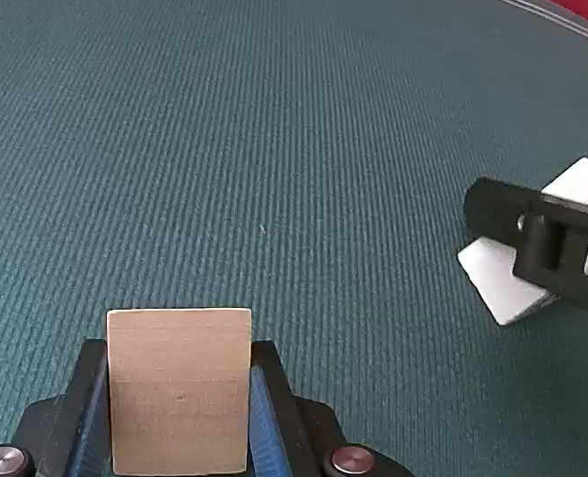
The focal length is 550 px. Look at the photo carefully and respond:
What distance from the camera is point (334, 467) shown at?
8.1 cm

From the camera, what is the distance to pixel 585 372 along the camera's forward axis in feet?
0.561

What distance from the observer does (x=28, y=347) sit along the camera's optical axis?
123 mm

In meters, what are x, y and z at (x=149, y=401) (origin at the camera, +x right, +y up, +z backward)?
(-0.029, -0.034, -0.109)

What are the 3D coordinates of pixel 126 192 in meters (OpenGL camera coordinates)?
(-0.050, 0.014, -0.161)

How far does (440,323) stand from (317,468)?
0.306 ft

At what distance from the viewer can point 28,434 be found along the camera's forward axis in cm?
8.2

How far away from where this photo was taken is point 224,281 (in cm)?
15.2

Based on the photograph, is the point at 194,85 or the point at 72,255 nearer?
the point at 72,255

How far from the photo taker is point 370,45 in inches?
10.14

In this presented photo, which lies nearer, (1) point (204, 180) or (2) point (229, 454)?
(2) point (229, 454)

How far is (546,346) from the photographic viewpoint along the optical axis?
6.79 inches

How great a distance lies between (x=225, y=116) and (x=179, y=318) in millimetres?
105

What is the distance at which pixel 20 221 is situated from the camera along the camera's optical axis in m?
0.143

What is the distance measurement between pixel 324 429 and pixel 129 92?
0.473 feet

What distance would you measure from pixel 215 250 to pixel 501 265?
9.4cm

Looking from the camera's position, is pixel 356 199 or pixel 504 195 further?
pixel 356 199
